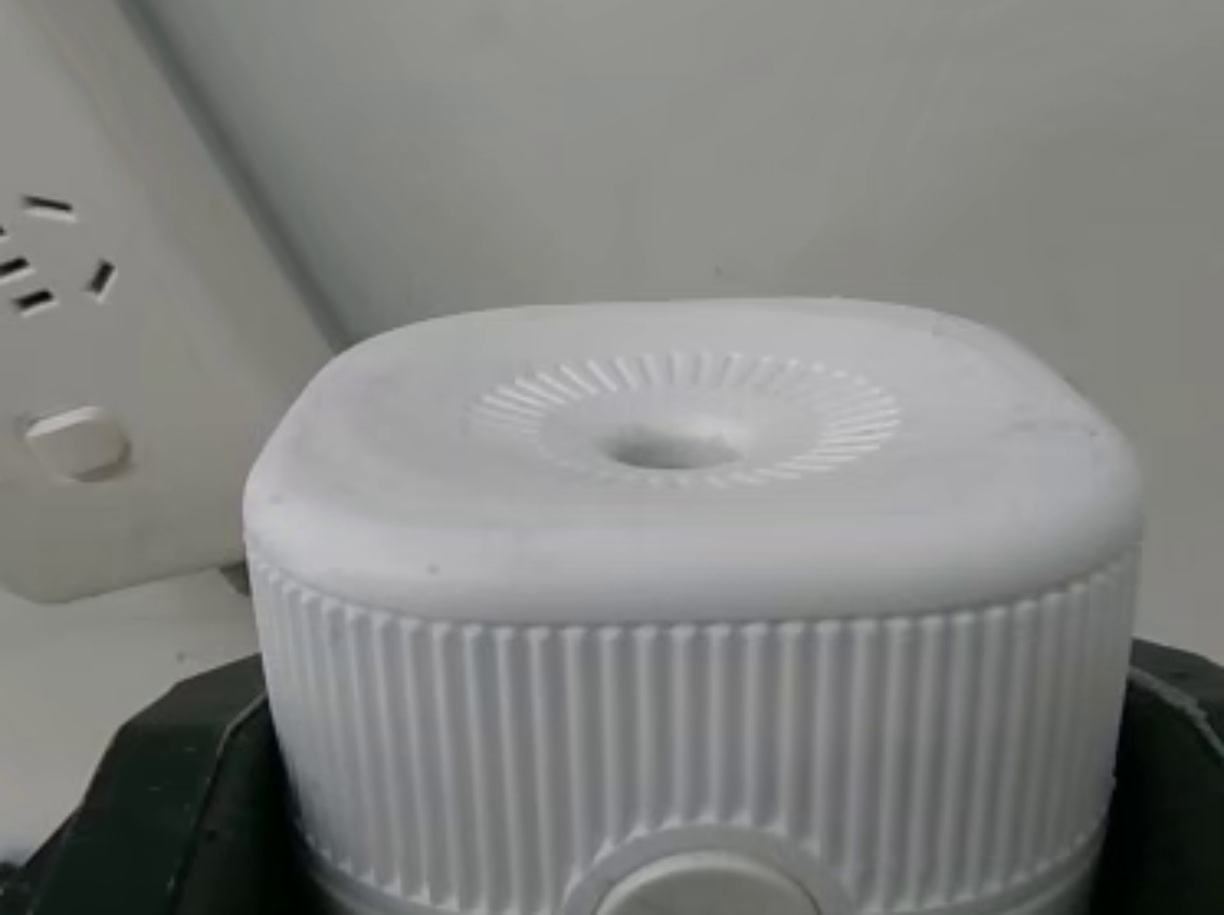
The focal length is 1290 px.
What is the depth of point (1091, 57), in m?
0.16
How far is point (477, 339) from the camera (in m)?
0.11
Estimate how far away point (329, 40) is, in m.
0.20
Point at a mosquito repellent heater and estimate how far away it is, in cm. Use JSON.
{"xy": [690, 742], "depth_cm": 6.8}
